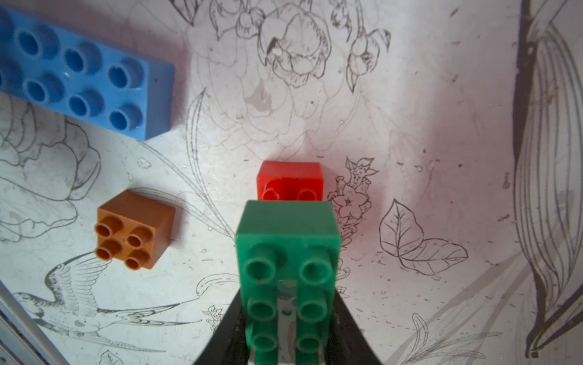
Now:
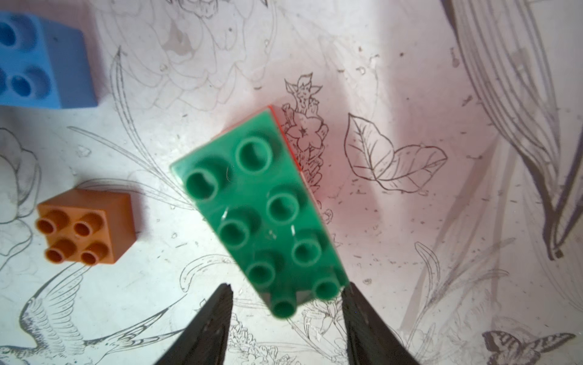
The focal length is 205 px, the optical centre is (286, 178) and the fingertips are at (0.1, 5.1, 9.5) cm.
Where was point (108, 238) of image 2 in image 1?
[151, 249]
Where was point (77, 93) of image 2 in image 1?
[157, 123]
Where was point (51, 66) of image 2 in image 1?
[146, 105]
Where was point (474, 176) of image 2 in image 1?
[485, 277]
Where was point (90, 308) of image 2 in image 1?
[111, 285]
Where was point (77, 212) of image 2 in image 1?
[131, 223]
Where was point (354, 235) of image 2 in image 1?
[363, 294]
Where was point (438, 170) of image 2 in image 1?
[456, 264]
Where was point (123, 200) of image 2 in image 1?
[170, 217]
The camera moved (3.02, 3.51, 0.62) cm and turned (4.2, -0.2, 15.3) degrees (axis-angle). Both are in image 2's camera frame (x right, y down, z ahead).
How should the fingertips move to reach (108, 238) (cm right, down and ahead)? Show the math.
Same point in image 1: (151, 249)
Lens distortion: small
Corrected for the turn = (151, 249) rotated by (-4.2, 0.2, -15.3) degrees = (174, 301)
Parallax in x = 174 - 108 = 66 px
Pixels from centre = 174 - 286 = -112 px
Depth = (focal length * move right - pixels from centre * move ahead) / parallax = (205 * 3.02 - (-112) * 0.62) / 66 = (619.1 - (-69.44)) / 66 = 688.54 / 66 = 10.4 cm
Right of the camera ~ -9.0 cm
Down from the camera ~ 2.8 cm
Offset = (right, down, depth) - fingertips = (-9.0, 2.8, 10.4) - (0.1, 5.1, 9.5) = (-9.1, -2.3, 0.9) cm
Between the fingers? no
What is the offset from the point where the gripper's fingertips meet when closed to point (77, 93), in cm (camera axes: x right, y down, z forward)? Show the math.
Same point in image 1: (157, 123)
Lens distortion: small
Corrected for the turn = (157, 123) rotated by (-4.2, 0.2, -15.3) degrees = (152, 174)
Parallax in y = 174 - 93 = 81 px
Pixels from centre = 174 - 178 = -4 px
Depth = (focal length * move down - pixels from centre * move ahead) / parallax = (205 * 3.51 - (-4) * 0.62) / 81 = (719.55 - (-2.48)) / 81 = 722.03 / 81 = 8.9 cm
Right of the camera ~ -9.1 cm
Down from the camera ~ -3.4 cm
Offset = (right, down, depth) - fingertips = (-9.1, -3.4, 8.9) - (0.1, 5.1, 9.5) = (-9.2, -8.5, -0.6) cm
Between the fingers? no
